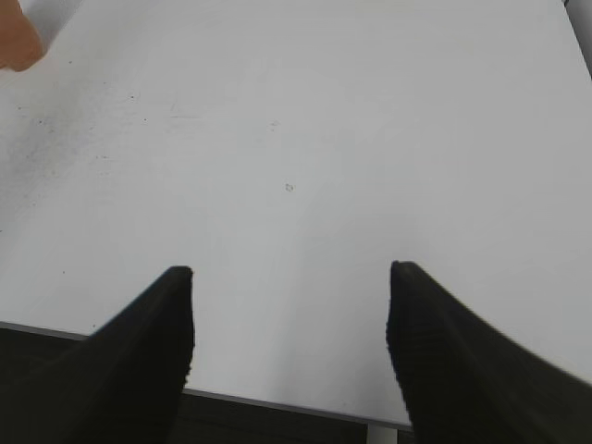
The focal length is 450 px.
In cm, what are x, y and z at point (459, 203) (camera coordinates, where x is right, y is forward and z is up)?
(14.7, 41.6, 0.2)

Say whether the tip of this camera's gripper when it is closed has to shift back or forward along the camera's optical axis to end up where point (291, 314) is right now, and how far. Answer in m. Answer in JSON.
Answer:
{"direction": "forward", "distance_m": 0.231}

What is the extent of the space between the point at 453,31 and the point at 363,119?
19.5 centimetres

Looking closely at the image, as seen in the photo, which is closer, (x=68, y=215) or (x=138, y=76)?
(x=68, y=215)

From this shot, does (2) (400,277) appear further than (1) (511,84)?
No

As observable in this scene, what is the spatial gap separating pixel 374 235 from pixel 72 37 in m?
0.419

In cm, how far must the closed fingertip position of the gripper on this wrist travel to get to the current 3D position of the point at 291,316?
23.8

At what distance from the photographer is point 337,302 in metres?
0.359

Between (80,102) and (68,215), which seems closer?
(68,215)

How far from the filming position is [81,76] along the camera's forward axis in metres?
0.495

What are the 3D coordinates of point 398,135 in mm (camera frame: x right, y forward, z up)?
(102, 461, 71)

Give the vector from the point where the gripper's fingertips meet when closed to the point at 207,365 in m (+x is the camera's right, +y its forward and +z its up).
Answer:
(-0.064, 0.208, -0.090)

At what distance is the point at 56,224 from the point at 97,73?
0.635ft

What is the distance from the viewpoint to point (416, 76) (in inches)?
20.16

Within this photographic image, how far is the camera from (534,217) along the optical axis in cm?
41.0

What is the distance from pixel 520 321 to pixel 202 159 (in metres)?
0.307

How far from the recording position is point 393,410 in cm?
31.6

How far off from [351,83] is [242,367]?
1.055 feet

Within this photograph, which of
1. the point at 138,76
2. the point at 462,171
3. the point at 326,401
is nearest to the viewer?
the point at 326,401

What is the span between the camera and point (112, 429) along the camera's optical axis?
0.225ft

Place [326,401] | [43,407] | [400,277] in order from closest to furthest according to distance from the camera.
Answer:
1. [43,407]
2. [400,277]
3. [326,401]

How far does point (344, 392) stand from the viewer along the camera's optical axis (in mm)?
322

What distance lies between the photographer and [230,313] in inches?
13.83

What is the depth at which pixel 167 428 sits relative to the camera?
99mm

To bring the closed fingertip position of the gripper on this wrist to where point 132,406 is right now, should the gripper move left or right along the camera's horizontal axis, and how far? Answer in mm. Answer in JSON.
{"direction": "left", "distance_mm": 27}

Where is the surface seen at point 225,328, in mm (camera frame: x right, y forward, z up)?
(-55, 344, -94)

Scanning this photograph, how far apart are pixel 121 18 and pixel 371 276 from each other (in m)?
0.435
